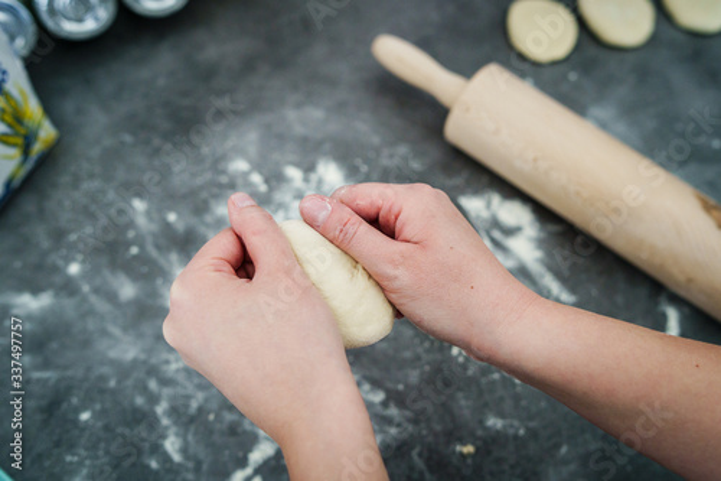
Would you mind estimating how wide the rolling pin handle is?
Options: 29.0 cm | 13.6 cm | 3.0 cm | 6.4 cm
3.0 cm
Give an estimate of the overall length of the ball of dough at (342, 286).
Options: 2.9 cm | 5.2 cm | 9.5 cm
9.5 cm
Next: overall length of the rolling pin handle.
Options: 8.7 cm | 5.1 cm | 3.0 cm
8.7 cm
Estimate the distance that separates the ball of dough at (342, 286) and the rolling pin handle at (418, 68).
Options: 6.6 cm | 10.1 cm | 24.2 cm | 15.7 cm
24.2 cm
Which of the two, the ball of dough at (342, 286) or the rolling pin handle, is further from the camera?
Options: the rolling pin handle | the ball of dough
the rolling pin handle
